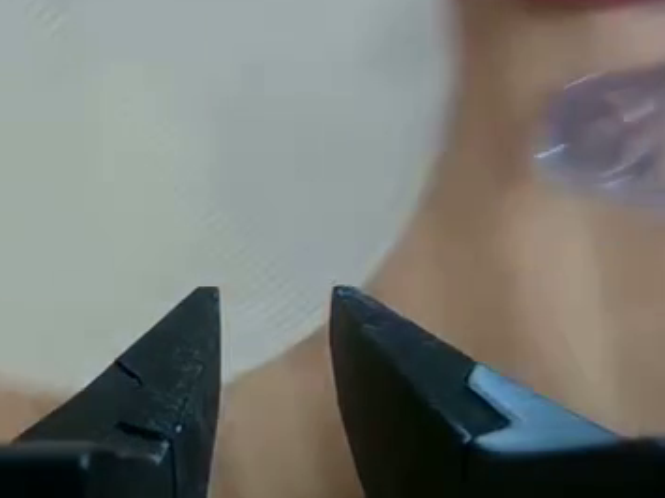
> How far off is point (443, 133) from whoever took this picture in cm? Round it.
roughly 34 cm
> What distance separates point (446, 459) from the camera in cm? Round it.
roughly 7 cm
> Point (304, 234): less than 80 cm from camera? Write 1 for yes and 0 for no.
1
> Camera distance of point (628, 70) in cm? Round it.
roughly 34 cm
